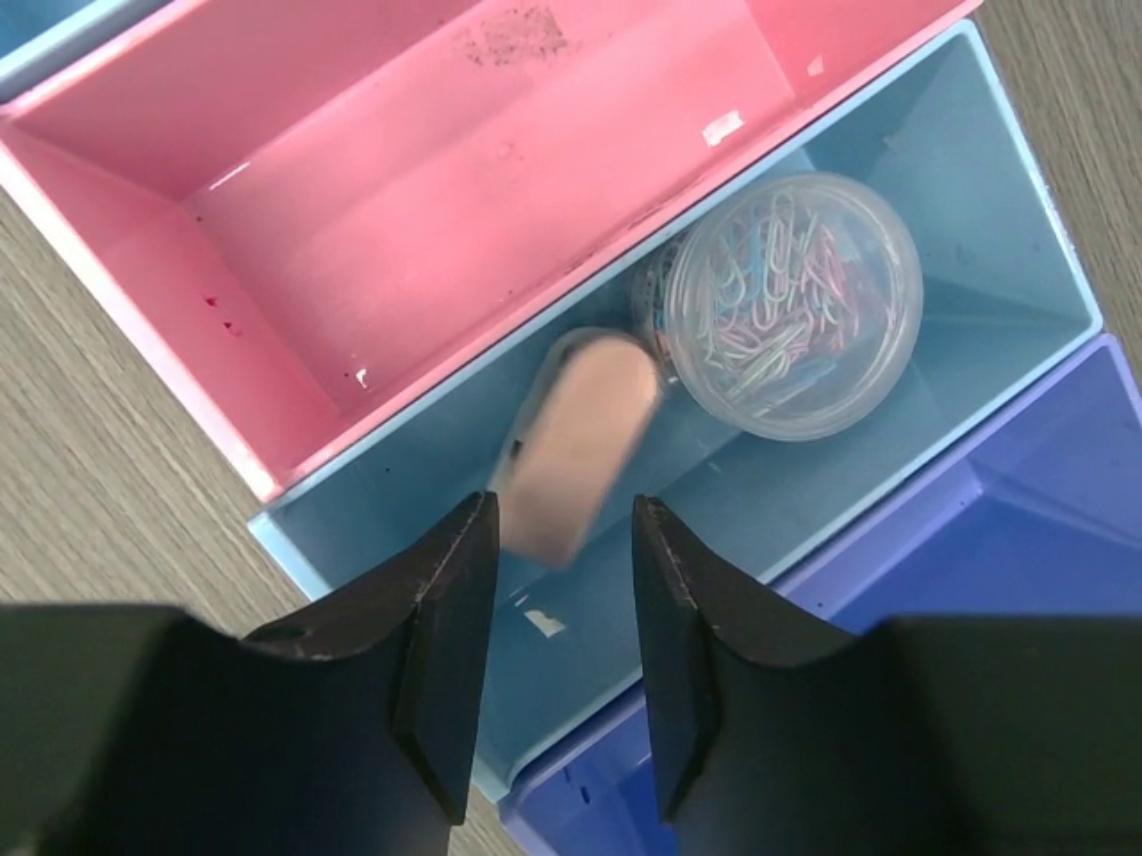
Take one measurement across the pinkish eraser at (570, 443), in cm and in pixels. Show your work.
Actual span: about 5.9 cm
Endpoints: (515, 554), (626, 334)
Apparent span = sqrt((626 - 515)^2 + (554 - 334)^2) = 246 px
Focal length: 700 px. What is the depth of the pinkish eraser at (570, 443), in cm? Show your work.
Depth = focal length * actual span / apparent span = 700 * 5.9 / 246 = 16.8 cm
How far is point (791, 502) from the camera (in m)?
0.16
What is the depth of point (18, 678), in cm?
3.2
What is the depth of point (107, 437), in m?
0.18
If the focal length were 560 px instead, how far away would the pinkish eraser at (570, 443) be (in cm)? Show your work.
Depth = focal length * actual span / apparent span = 560 * 5.9 / 246 = 13.4 cm
